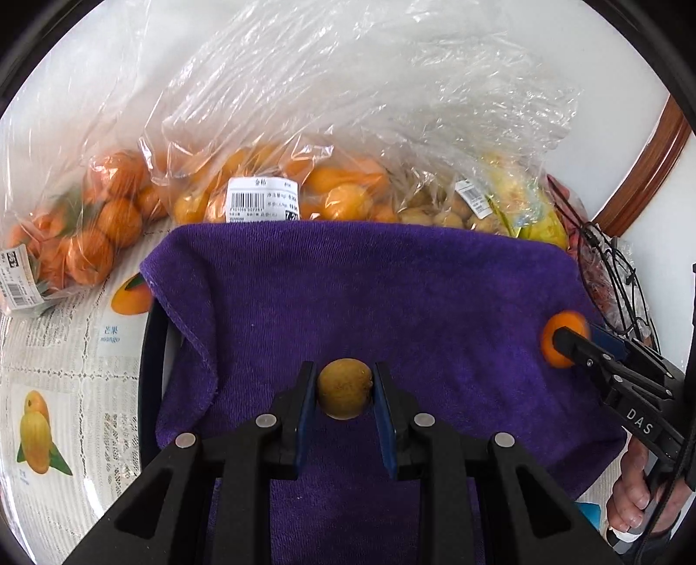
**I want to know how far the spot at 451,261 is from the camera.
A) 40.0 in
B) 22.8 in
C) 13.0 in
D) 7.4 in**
D) 7.4 in

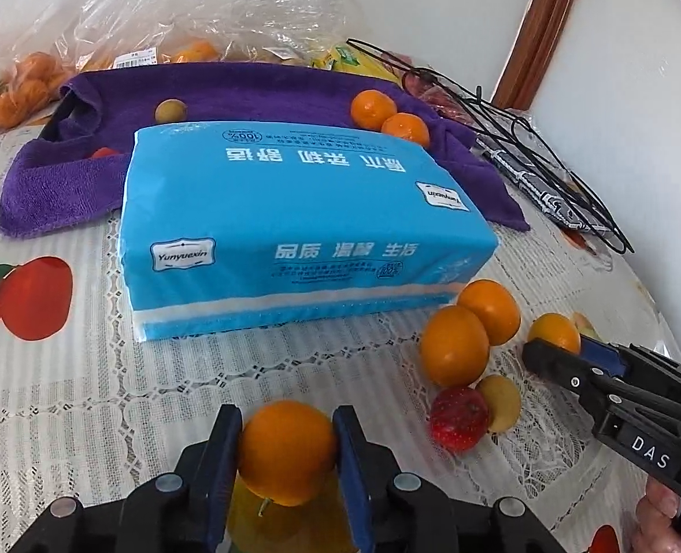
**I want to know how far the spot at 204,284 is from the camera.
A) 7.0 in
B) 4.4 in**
B) 4.4 in

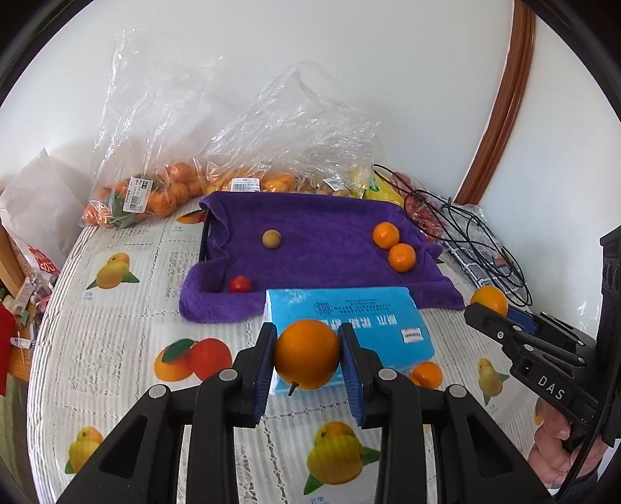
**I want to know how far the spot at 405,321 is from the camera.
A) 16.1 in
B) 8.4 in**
B) 8.4 in

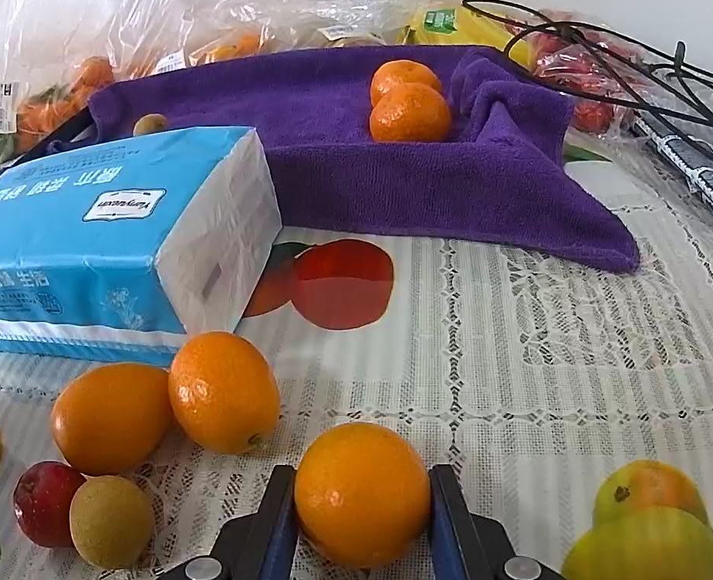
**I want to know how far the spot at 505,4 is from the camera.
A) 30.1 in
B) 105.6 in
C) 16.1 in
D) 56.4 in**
C) 16.1 in

